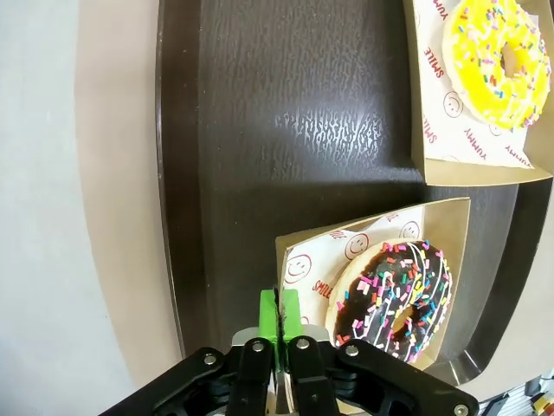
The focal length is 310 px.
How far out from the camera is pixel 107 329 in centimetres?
23.7

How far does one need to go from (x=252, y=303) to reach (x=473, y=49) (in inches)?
8.77

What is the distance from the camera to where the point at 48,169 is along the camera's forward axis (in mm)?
187

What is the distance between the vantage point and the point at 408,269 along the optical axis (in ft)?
0.519

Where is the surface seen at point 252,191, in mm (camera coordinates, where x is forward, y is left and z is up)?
(195, 15, 13)

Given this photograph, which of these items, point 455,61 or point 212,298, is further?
point 212,298

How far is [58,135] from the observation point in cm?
18.0

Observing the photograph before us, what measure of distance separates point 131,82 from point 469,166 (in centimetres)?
22.7

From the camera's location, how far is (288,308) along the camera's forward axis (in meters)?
0.124

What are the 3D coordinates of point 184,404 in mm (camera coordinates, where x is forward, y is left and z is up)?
(80, 28, -58)

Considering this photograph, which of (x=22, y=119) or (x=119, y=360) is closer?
(x=22, y=119)

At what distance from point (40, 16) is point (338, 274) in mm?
271

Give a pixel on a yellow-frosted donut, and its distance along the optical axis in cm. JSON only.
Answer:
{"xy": [497, 61], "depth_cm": 13.7}

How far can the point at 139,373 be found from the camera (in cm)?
25.0

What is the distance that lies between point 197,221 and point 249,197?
0.123ft

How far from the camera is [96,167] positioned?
0.189 metres

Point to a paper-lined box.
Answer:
(381, 222)

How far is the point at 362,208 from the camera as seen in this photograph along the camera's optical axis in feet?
0.664

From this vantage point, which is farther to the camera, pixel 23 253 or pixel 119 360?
pixel 119 360
